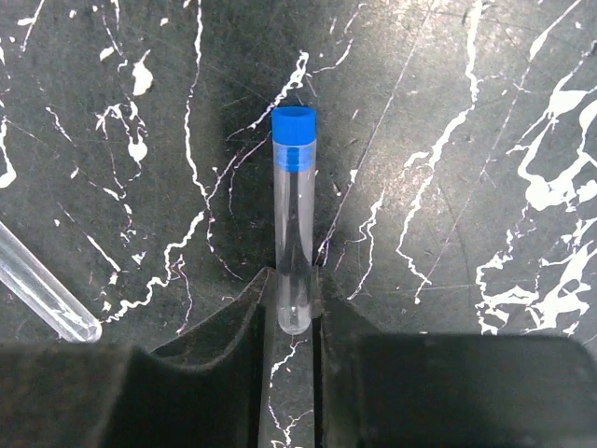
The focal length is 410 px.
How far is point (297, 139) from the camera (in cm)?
11.5
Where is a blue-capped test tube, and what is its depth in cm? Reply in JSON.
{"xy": [292, 117], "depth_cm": 11.4}
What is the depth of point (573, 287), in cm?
15.5
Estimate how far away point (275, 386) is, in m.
0.184
